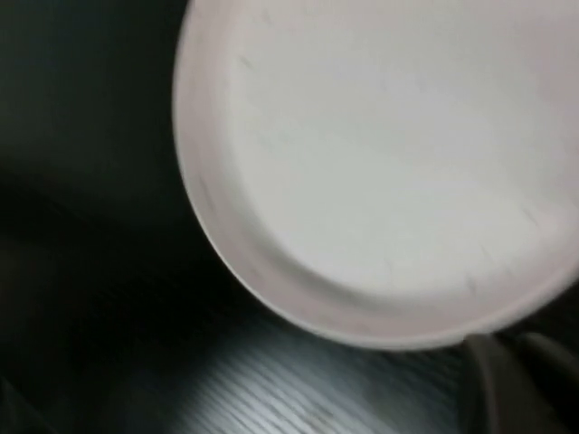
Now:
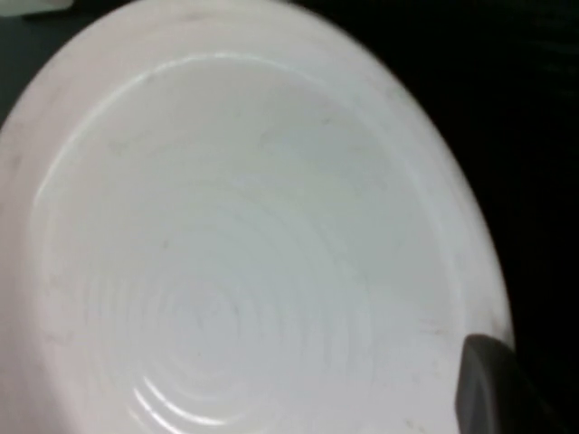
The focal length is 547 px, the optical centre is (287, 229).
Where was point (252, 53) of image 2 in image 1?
out of view
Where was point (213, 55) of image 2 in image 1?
out of view
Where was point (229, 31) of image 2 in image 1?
out of view
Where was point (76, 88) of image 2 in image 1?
out of view
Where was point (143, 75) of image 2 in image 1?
out of view
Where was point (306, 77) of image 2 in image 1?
out of view
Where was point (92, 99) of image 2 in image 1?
out of view
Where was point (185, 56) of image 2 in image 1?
out of view
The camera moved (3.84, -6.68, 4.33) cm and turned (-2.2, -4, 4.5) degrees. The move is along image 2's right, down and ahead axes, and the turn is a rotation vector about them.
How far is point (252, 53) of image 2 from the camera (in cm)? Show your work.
Same point in image 1: out of view, so can't triangulate
Depth by eye: about 15.9 cm
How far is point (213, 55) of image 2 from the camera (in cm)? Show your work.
Same point in image 1: out of view, so can't triangulate
Depth by eye: about 16.7 cm
